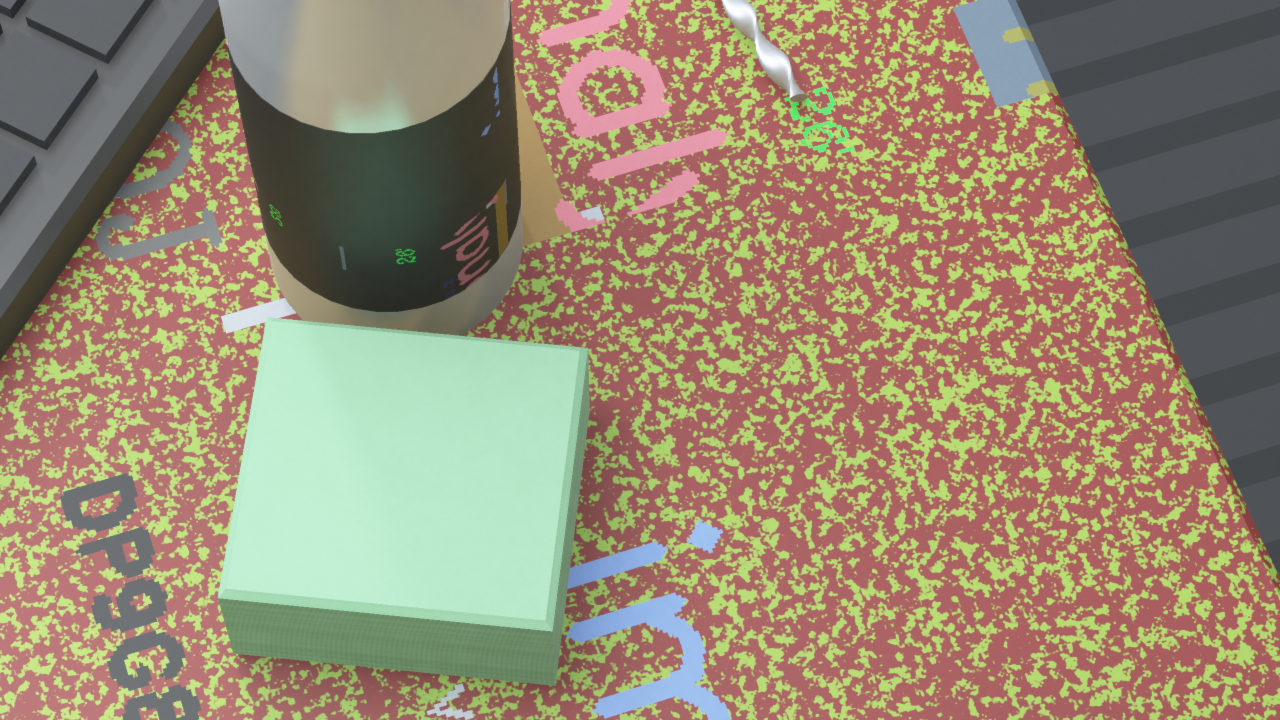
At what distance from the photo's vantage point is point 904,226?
1.863ft

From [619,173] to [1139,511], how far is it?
10.5 centimetres

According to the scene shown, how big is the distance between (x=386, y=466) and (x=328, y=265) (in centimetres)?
3.5

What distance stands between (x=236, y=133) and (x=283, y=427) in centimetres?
7.4

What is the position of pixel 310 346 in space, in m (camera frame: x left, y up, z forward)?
(0.052, 0.002, 0.529)

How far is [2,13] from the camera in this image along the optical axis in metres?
0.57

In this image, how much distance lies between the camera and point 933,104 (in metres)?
0.58

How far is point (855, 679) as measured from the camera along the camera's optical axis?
1.743 feet

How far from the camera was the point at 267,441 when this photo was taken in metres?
0.52

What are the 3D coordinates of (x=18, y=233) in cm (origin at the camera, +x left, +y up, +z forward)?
(10.2, 2.1, 55.1)

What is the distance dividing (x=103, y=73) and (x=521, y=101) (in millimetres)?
71

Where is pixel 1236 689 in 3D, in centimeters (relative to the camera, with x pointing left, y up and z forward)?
(-9.4, -5.2, 53.1)

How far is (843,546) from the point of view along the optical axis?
0.54 meters

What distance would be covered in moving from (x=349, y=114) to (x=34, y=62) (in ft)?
0.31

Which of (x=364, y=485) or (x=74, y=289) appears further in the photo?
(x=74, y=289)

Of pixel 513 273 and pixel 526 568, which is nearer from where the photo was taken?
pixel 526 568

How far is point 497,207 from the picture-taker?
0.53 meters

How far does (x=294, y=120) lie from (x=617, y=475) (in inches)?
3.50

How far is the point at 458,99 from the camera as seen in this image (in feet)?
1.62

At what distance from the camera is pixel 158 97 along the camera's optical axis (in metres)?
0.57
